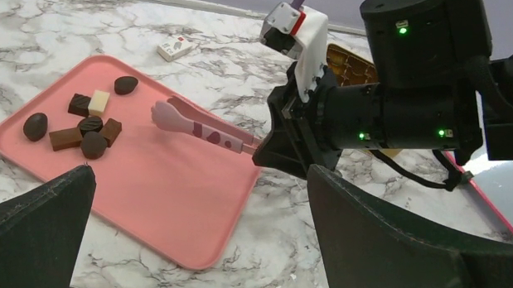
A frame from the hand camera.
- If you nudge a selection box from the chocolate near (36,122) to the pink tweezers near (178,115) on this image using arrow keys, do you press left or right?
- Right
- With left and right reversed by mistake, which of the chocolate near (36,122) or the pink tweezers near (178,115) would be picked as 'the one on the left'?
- The pink tweezers
